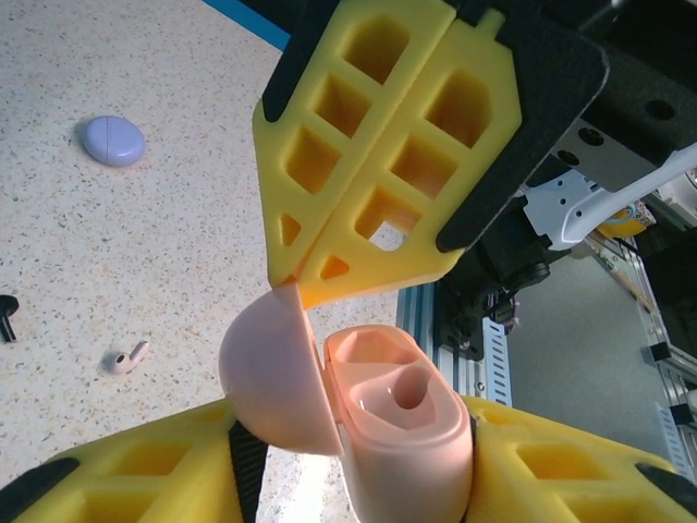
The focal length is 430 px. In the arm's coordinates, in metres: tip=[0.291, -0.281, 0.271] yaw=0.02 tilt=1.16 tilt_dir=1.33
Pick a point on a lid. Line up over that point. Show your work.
Lid: pixel (272, 376)
Spot straight below the gripper: (354, 416)
Gap right in the picture ≈ -0.026 m
Gap up in the picture ≈ -0.002 m
Picture right, in the arm's axes = (cos(yaw), sin(yaw)) = (cos(0.02), sin(0.02)) = (1.000, 0.020)
Picture up, in the arm's axes = (-sin(yaw), cos(yaw)) = (-0.020, 1.000)
Move = gap right * picture right + gap up * picture up = -0.026 * (1.000, 0.020) + (-0.002) * (-0.020, 1.000) = (-0.026, -0.003) m
Goal = tip + move = (0.291, -0.281) + (-0.026, -0.003) = (0.265, -0.284) m
Length of the move = sqrt((-0.026)^2 + (-0.003)^2) = 0.026 m
Lined up before moving (within 0.02 m)? 0.026 >= 0.02, so no
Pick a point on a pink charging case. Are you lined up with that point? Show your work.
Pink charging case: pixel (401, 441)
Spot straight below the gripper: (354, 416)
Gap right in the picture ≈ -0.007 m (measured in the arm's xy plane; from this camera angle, the point appears right of the landing spot)
Gap up in the picture ≈ -0.011 m
Picture right, in the arm's axes = (cos(yaw), sin(yaw)) = (cos(0.02), sin(0.02)) = (1.000, 0.020)
Picture up, in the arm's axes = (-sin(yaw), cos(yaw)) = (-0.020, 1.000)
Move = gap right * picture right + gap up * picture up = -0.007 * (1.000, 0.020) + (-0.011) * (-0.020, 1.000) = (-0.007, -0.011) m
Goal = tip + move = (0.291, -0.281) + (-0.007, -0.011) = (0.284, -0.292) m
Length of the move = sqrt((-0.007)^2 + (-0.011)^2) = 0.013 m
Lined up (within 0.02 m)? 0.013 < 0.02, so yes
